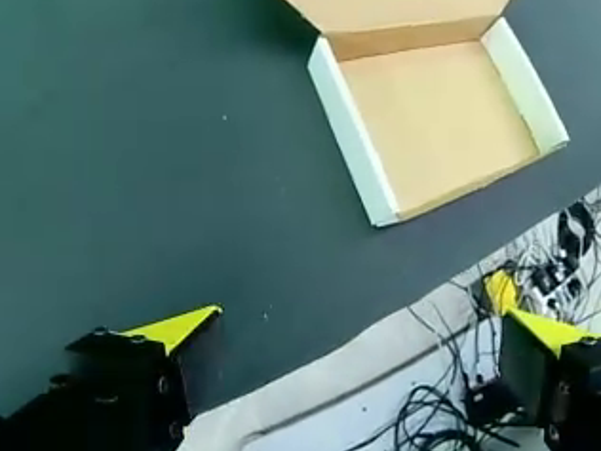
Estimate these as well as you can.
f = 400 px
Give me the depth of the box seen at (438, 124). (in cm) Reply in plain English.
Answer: Roughly 31 cm from the viewpoint.
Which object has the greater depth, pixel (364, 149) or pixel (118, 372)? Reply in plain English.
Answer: My answer is pixel (364, 149).
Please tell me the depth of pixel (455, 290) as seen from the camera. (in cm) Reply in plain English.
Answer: 109 cm, roughly.
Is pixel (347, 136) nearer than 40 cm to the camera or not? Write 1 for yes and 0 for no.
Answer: 1
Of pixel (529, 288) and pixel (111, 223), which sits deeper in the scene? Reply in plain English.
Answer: Looks like pixel (529, 288).
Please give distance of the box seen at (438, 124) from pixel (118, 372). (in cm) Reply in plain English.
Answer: It comes to 31 cm.
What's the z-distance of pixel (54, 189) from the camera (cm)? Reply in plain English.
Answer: The camera is 25 cm from pixel (54, 189).
